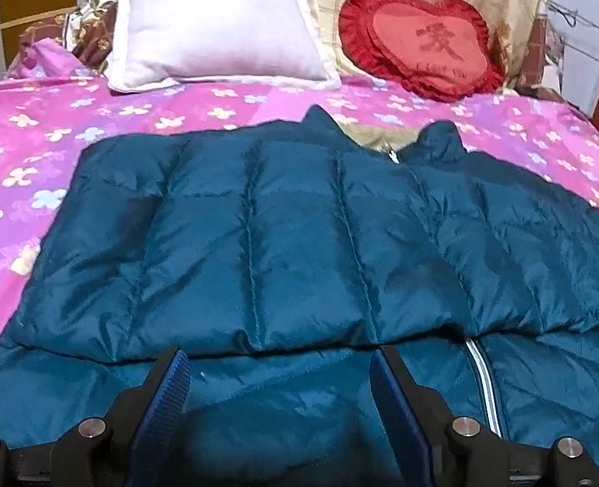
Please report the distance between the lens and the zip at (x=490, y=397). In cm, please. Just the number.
16.9

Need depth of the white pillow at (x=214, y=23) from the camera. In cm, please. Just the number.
57.0

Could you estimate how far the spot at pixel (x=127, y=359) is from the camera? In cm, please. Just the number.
15.9

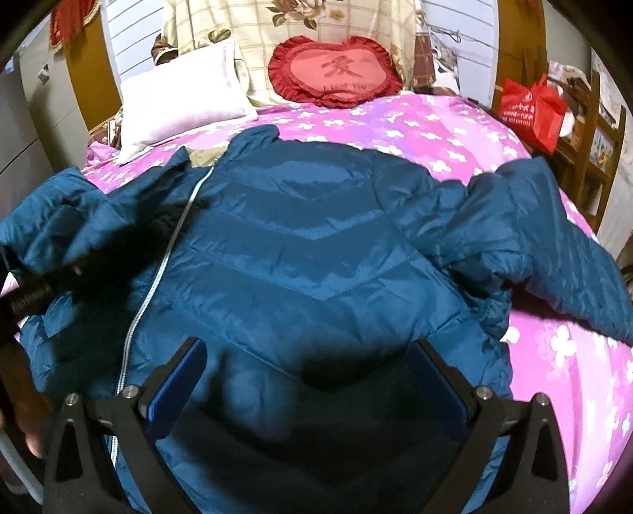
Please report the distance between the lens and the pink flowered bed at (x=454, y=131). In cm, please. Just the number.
41.2

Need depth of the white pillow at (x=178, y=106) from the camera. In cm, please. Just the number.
48.2

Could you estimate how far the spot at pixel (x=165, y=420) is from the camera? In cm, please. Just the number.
6.3

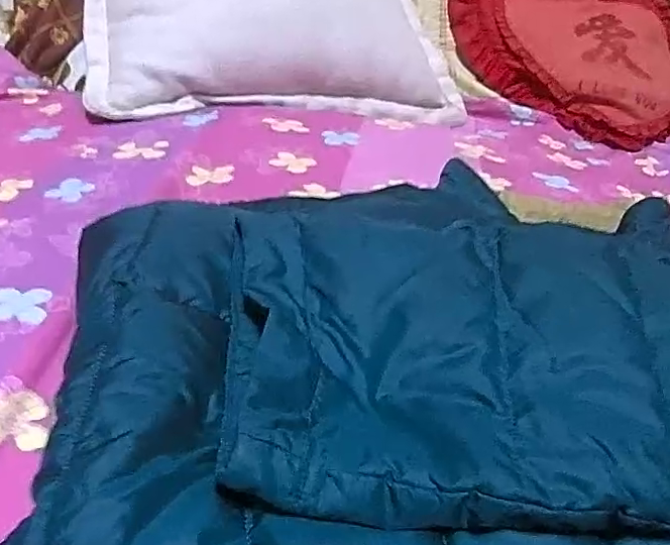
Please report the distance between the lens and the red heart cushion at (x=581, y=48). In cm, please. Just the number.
83.8

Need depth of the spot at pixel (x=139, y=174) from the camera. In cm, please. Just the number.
45.5

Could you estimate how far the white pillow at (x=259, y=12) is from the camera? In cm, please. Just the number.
62.1

